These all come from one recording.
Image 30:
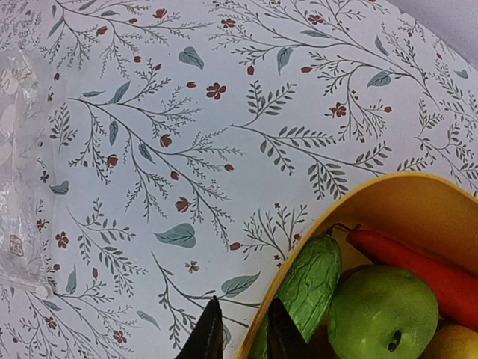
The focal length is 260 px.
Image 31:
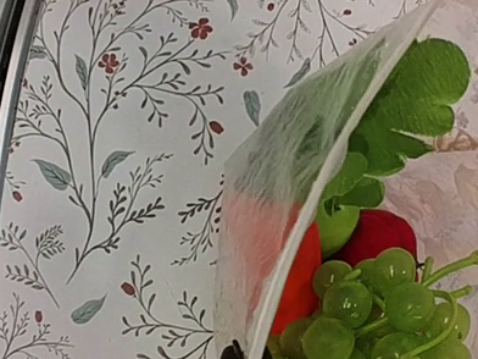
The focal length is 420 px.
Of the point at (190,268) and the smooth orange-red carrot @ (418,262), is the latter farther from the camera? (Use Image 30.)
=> No.
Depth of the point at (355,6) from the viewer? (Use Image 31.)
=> 34.4 centimetres.
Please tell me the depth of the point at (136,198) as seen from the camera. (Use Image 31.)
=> 28.7 centimetres.
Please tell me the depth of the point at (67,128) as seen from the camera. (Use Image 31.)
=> 28.5 centimetres.
